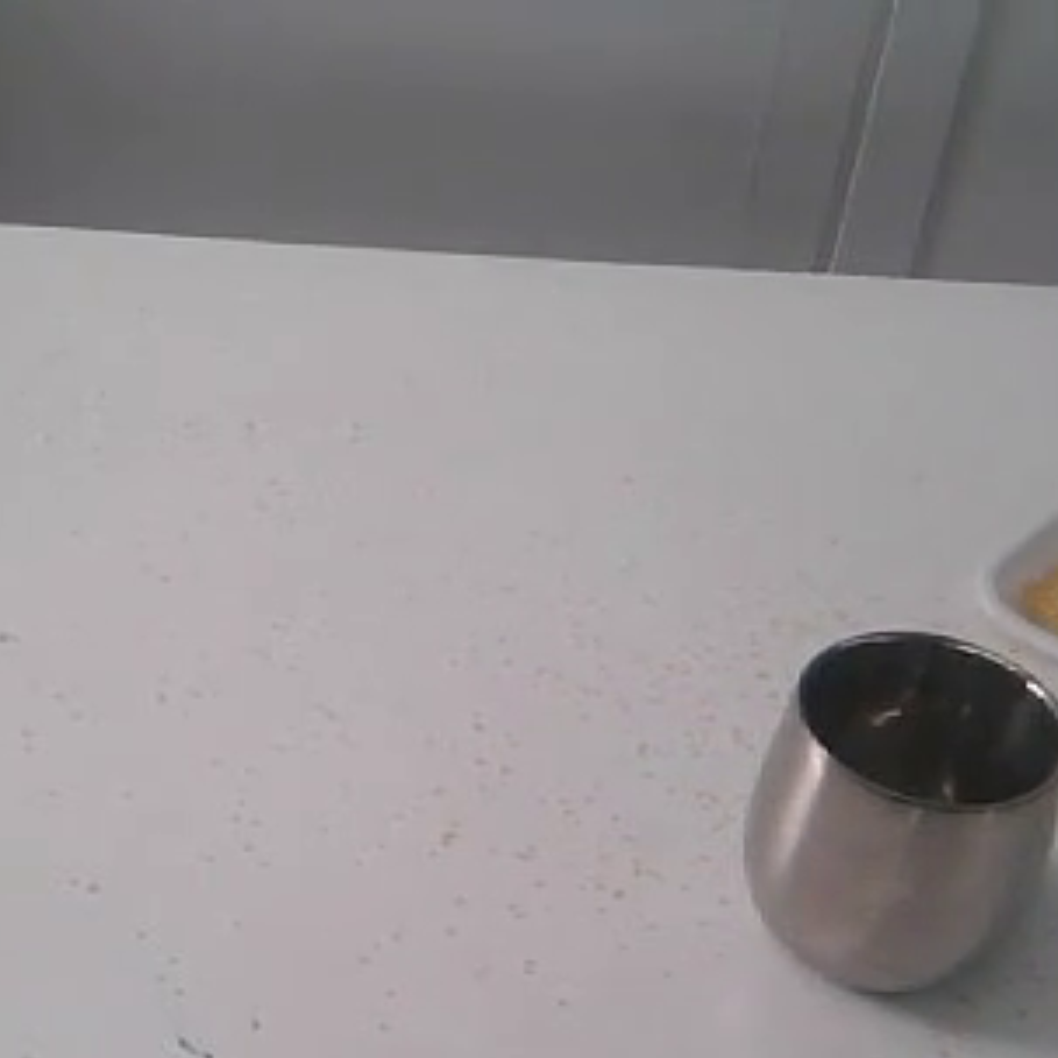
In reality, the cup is 2.8 inches wide.
